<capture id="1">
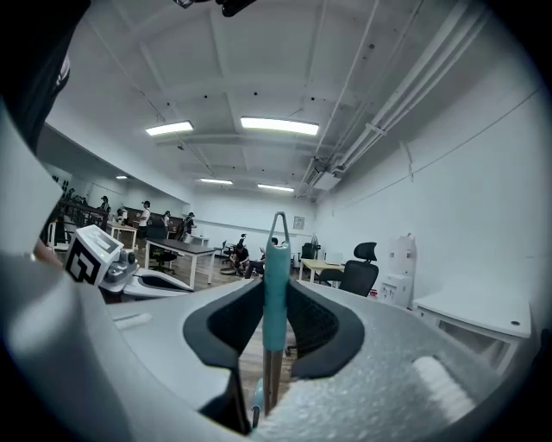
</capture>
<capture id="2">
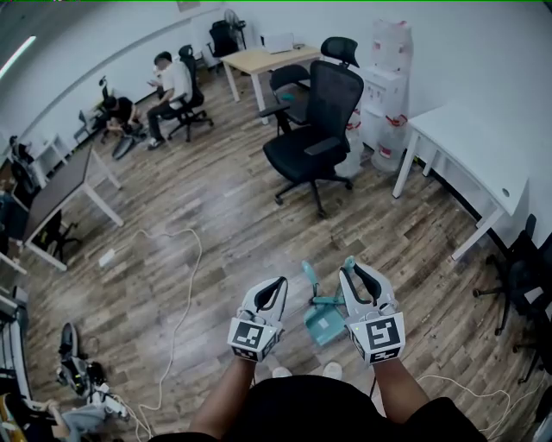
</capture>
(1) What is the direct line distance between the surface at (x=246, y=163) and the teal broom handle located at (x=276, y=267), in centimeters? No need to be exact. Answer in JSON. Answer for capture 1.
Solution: {"result_cm": 422}
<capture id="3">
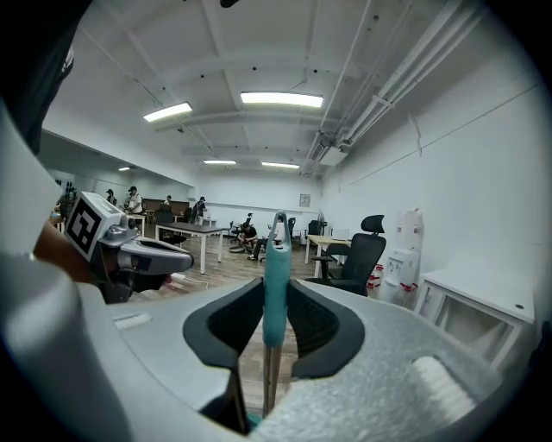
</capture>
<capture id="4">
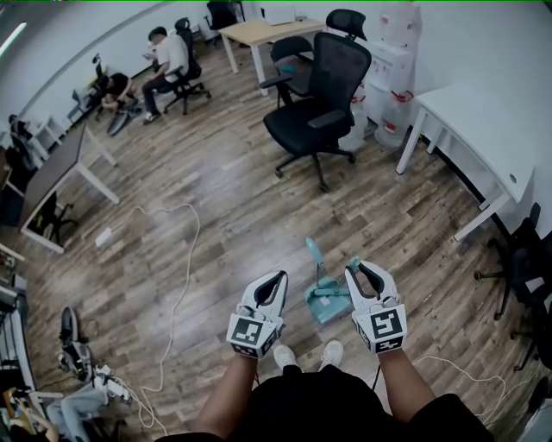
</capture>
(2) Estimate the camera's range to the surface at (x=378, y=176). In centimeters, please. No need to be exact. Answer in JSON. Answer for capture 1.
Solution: {"result_cm": 188}
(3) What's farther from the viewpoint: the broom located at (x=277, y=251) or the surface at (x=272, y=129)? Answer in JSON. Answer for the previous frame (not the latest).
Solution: {"result": "surface at (x=272, y=129)"}
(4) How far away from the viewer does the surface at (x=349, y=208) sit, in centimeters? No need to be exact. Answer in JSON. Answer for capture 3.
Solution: {"result_cm": 294}
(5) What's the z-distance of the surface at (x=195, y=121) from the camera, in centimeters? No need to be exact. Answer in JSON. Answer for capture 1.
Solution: {"result_cm": 240}
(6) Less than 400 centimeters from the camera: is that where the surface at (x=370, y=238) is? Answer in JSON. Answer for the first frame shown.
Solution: {"result": true}
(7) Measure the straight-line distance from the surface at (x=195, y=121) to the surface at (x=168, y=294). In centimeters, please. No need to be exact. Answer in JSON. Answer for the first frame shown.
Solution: {"result_cm": 374}
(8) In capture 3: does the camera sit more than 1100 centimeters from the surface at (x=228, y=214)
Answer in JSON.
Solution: {"result": false}
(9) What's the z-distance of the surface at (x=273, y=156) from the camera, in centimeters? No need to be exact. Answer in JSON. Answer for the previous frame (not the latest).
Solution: {"result_cm": 409}
